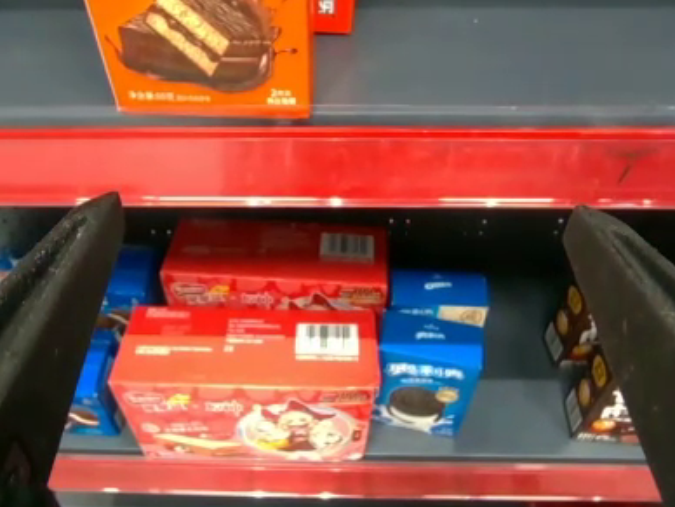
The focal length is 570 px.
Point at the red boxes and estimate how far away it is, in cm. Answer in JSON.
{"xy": [247, 373], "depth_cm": 50.4}
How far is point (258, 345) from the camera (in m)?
0.52
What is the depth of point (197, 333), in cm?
53.3
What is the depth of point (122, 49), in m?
0.28
